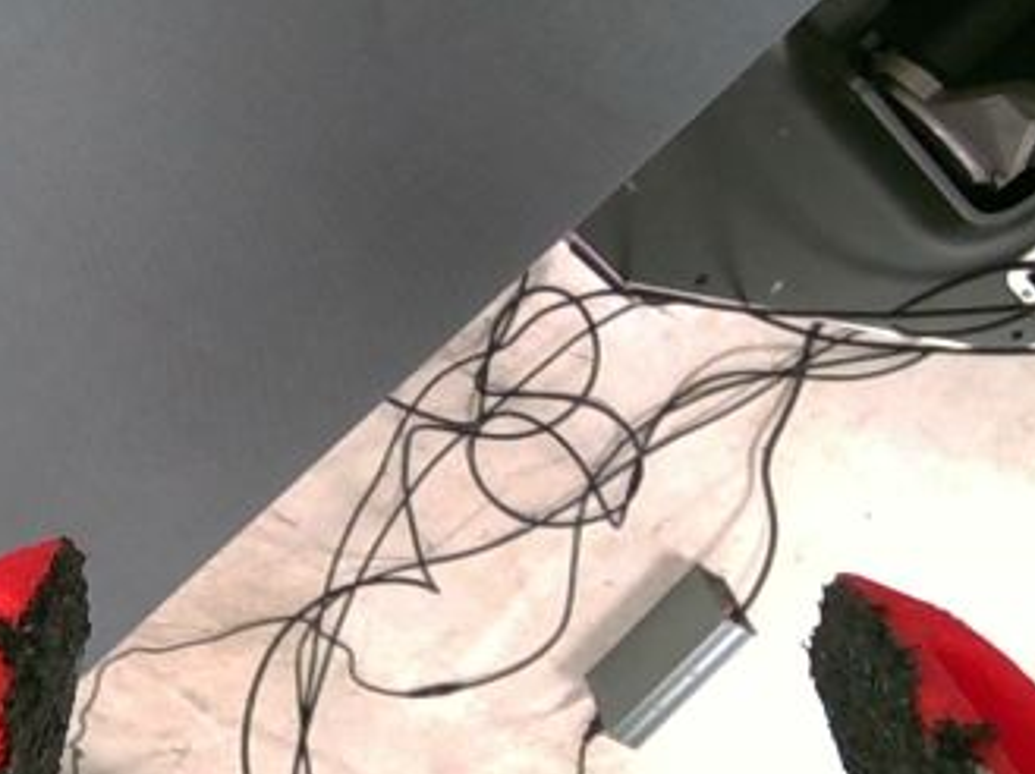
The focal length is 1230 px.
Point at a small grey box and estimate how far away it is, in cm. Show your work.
Pixel: (684, 640)
Endpoints: (602, 720), (729, 593)
Size in the image = sqrt((729 - 602)^2 + (720 - 593)^2) = 180 px
Actual size ≈ 21.8 cm
Distance from the camera = focal length * actual size / size in the image = 1230 * 21.8 / 180 = 149.0 cm
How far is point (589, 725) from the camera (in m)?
1.544
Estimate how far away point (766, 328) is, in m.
1.306
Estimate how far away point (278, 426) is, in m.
0.264
